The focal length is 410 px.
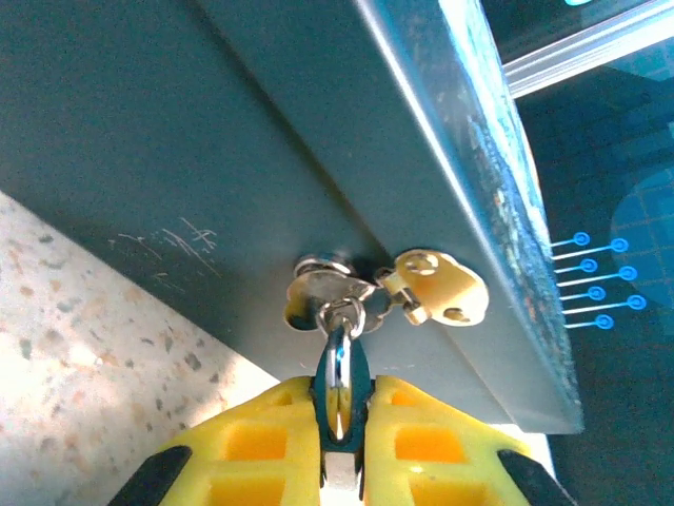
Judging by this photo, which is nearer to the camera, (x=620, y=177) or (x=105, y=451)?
(x=105, y=451)

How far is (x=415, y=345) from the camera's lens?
9.4cm

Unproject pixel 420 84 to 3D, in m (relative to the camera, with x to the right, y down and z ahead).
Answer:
(0.010, -0.019, 0.047)

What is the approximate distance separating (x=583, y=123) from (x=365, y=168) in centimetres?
64.4

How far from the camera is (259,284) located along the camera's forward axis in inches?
3.17

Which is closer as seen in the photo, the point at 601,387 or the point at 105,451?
the point at 105,451

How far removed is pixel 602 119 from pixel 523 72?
12.9 centimetres

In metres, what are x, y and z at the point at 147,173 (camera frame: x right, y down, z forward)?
(-0.029, -0.012, 0.063)

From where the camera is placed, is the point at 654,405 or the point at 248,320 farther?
the point at 654,405

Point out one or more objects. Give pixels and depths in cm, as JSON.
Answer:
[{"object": "cream-coloured latch", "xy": [437, 290], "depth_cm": 6.9}, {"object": "printed box", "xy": [211, 137], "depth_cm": 5.5}, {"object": "key", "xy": [316, 290], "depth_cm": 7.4}]

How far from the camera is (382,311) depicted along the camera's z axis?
8.0 centimetres

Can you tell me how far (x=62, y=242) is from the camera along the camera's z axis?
8.0 centimetres

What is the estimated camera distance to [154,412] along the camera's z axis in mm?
87

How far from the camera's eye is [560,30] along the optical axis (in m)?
0.547

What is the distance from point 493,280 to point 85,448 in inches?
3.10

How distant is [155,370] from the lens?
0.090m

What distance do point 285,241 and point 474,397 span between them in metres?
0.080

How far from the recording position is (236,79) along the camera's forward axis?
47 mm
